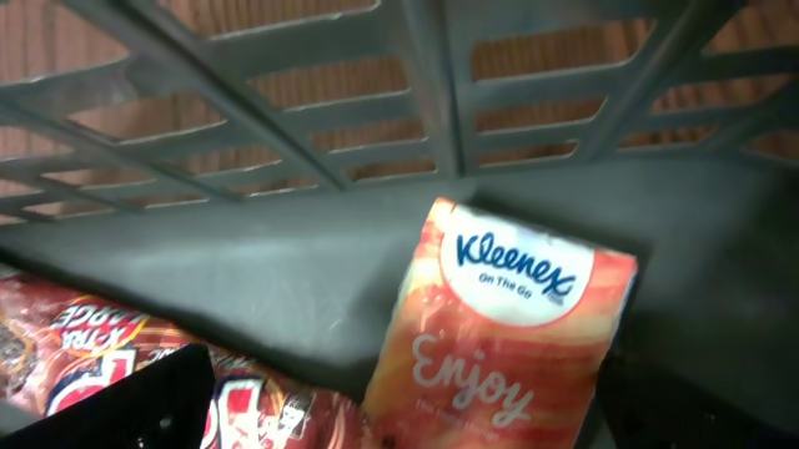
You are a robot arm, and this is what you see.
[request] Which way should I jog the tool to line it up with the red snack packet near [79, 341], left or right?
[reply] Left for the red snack packet near [79, 341].
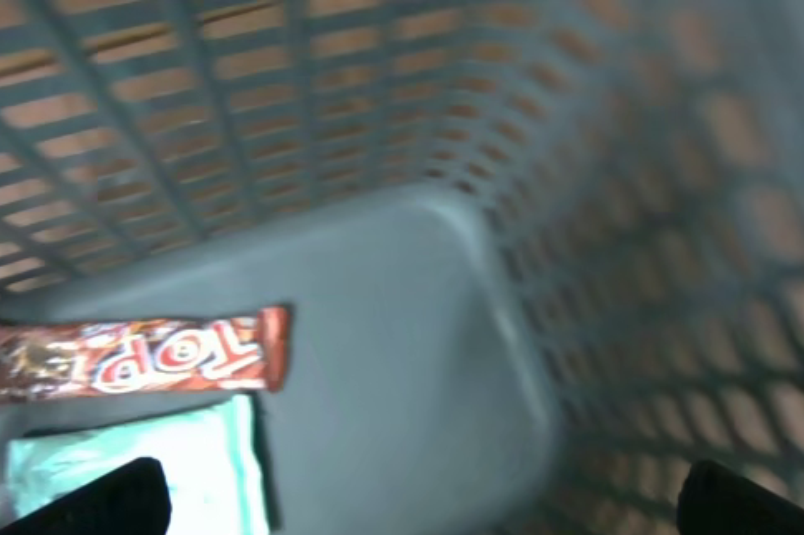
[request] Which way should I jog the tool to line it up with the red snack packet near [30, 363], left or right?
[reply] Left for the red snack packet near [30, 363].
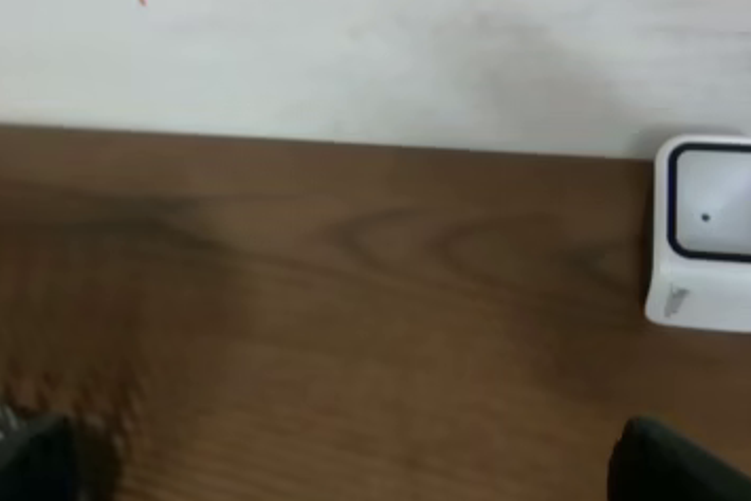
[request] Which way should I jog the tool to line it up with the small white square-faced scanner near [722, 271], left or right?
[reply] Right for the small white square-faced scanner near [722, 271].
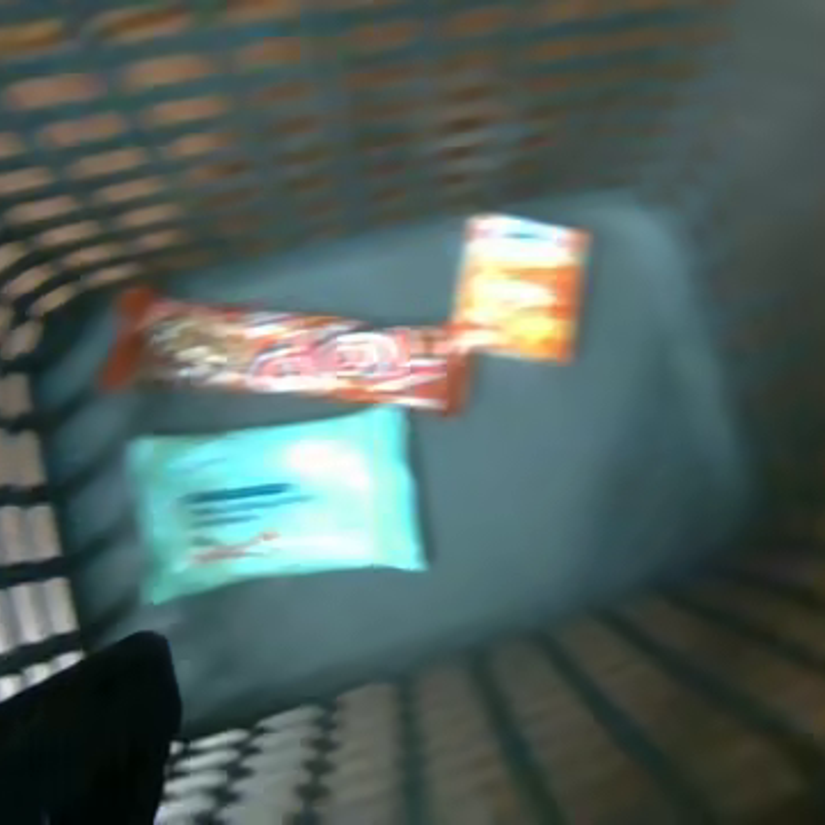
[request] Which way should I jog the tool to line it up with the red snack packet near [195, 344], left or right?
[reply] Left for the red snack packet near [195, 344].
